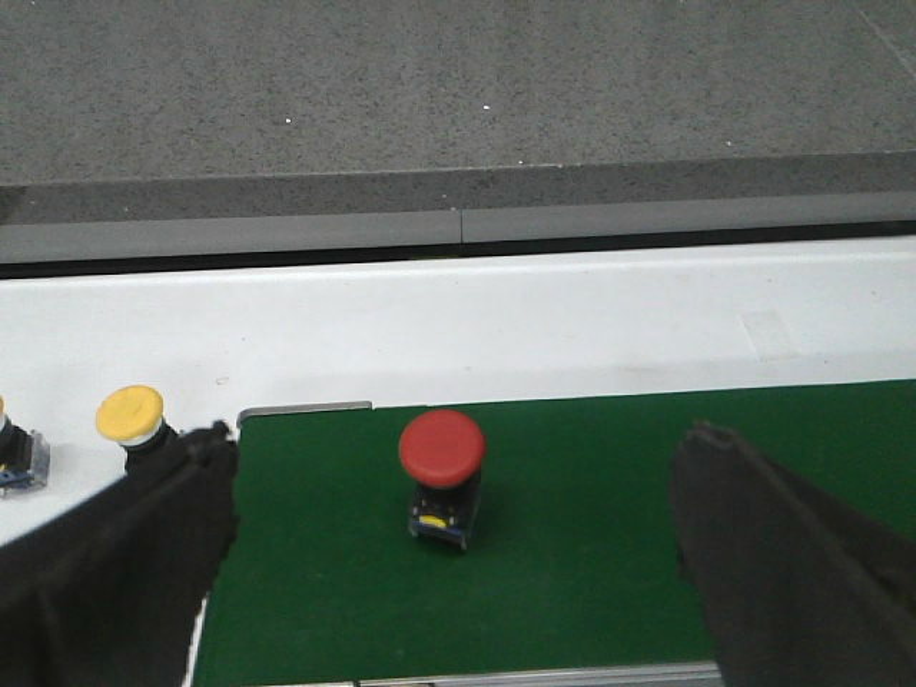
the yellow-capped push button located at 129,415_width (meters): 0.04
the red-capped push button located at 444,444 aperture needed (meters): 0.04
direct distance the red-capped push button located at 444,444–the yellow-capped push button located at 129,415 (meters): 0.21
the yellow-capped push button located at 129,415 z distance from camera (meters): 0.41
